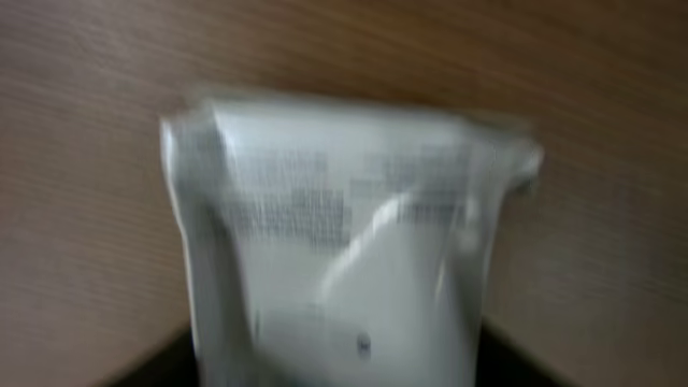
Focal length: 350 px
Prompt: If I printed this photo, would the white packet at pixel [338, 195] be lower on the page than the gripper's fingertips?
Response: no

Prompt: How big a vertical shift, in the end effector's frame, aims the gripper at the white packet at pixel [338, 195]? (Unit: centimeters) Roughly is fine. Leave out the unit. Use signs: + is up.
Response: 4

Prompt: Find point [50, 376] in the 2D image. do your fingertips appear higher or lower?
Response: higher

